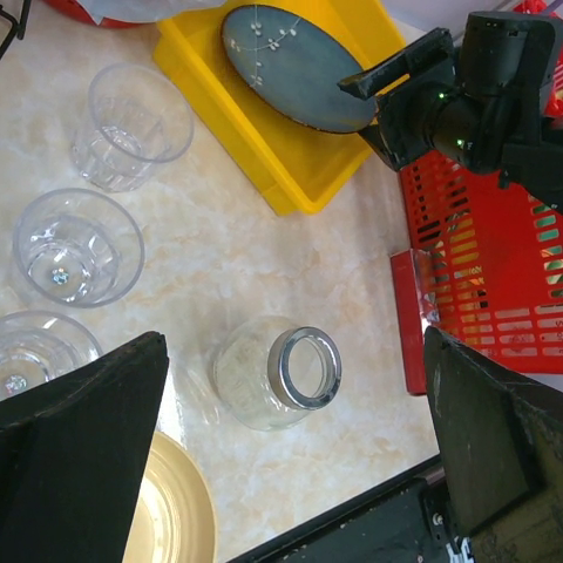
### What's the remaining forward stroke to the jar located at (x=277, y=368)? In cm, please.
10.0cm

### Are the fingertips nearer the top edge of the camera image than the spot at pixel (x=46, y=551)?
yes

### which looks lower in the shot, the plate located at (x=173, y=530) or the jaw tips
the plate located at (x=173, y=530)

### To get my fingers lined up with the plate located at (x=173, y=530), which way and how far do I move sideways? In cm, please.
9.9cm to the left

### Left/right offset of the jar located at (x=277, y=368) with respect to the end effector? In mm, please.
12mm to the left

